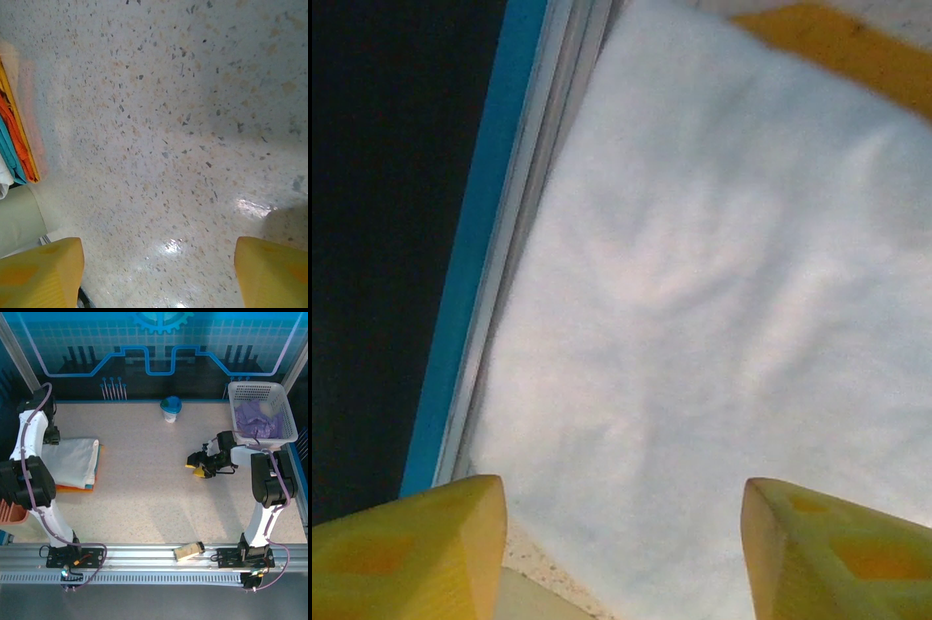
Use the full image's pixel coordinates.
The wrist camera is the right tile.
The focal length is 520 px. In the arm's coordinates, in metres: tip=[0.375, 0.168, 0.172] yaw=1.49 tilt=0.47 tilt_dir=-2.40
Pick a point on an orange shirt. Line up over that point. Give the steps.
Orange shirt: at (893, 80)
Going straight down, the gripper lands at: (707, 387)
Error right in the image ≈ 0.054 m
Error up in the image ≈ 0.105 m
Image right, in the arm's axes = (cos(yaw), sin(yaw)) = (cos(1.49), sin(1.49)) = (0.081, 0.997)
Image up, in the arm's axes = (-sin(yaw), cos(yaw)) = (-0.997, 0.081)
Move = error right × image right + error up × image up = 0.054 × (0.081, 0.997) + 0.105 × (-0.997, 0.081) = (-0.100, 0.062) m
Target = tip + move = (0.375, 0.168) + (-0.100, 0.062) = (0.275, 0.230) m
Distance to move = √((-0.100)² + 0.062²) = 0.118 m
Lined up before moving (within 0.02 m)? 0.118 ≥ 0.02, so no
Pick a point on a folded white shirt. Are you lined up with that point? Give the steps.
Folded white shirt: at (760, 304)
Going straight down, the gripper lands at: (707, 387)
Error right in the image ≈ 0.016 m
Error up in the image ≈ 0.027 m
Image right, in the arm's axes = (cos(yaw), sin(yaw)) = (cos(1.49), sin(1.49)) = (0.081, 0.997)
Image up, in the arm's axes = (-sin(yaw), cos(yaw)) = (-0.997, 0.081)
Move = error right × image right + error up × image up = 0.016 × (0.081, 0.997) + 0.027 × (-0.997, 0.081) = (-0.026, 0.018) m
Target = tip + move = (0.375, 0.168) + (-0.026, 0.018) = (0.349, 0.186) m
Distance to move = √((-0.026)² + 0.018²) = 0.032 m
Lined up (within 0.02 m)? 0.032 ≥ 0.02, so no
